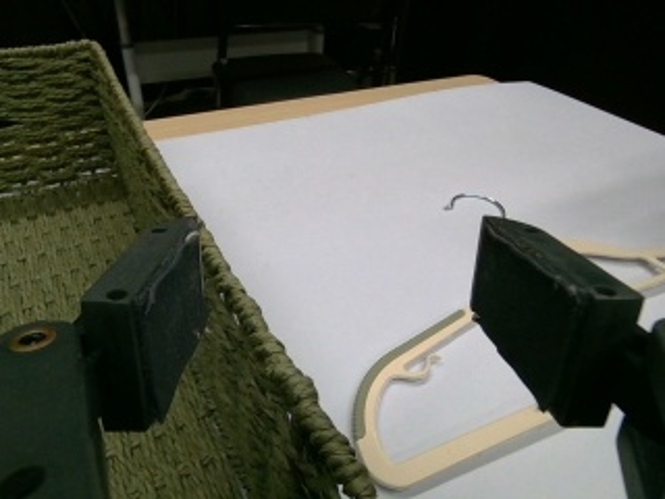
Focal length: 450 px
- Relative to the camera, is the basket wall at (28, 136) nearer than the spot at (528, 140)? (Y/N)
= Y
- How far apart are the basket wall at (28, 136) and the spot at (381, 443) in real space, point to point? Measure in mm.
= 343
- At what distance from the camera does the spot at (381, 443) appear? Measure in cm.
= 23.3
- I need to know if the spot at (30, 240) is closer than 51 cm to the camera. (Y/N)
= Y
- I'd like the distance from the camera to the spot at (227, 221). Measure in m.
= 0.371
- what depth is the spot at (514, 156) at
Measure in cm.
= 50.7
